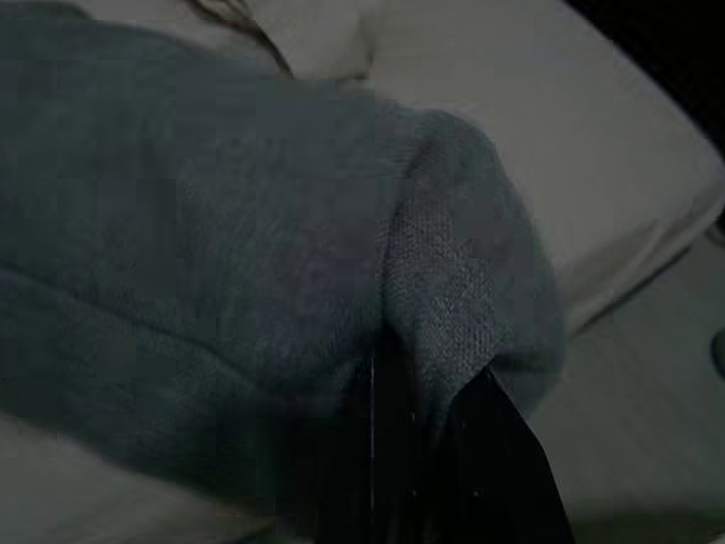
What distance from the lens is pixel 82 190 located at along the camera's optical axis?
10.8 cm

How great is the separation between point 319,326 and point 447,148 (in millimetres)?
42

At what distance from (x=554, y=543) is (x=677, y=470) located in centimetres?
99.5

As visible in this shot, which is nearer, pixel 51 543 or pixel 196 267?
pixel 196 267

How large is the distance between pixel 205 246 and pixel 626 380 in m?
0.981

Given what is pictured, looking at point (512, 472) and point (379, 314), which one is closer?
point (512, 472)

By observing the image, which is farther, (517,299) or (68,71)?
(68,71)

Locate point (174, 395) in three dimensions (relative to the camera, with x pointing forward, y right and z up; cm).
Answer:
(10.0, -3.7, -2.5)

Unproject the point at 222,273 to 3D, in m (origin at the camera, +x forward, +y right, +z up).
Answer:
(0.092, -0.025, 0.000)

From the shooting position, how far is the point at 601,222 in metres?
0.549

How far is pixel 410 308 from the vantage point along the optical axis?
0.276 ft

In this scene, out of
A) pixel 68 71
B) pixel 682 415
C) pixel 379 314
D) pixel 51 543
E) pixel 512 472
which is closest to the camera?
pixel 512 472

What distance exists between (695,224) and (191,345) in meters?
0.683

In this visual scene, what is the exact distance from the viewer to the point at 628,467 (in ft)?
2.763

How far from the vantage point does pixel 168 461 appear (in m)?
0.106

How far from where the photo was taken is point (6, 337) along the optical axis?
0.111 metres

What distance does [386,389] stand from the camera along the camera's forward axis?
0.077m

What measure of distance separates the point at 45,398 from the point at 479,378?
0.095 meters

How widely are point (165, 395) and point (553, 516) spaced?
0.243ft

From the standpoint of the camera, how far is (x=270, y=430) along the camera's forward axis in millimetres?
97

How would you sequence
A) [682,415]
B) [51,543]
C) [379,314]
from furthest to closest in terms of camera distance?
1. [682,415]
2. [51,543]
3. [379,314]

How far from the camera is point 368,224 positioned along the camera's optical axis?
0.293 ft

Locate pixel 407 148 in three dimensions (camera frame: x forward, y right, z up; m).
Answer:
(0.094, 0.009, 0.023)
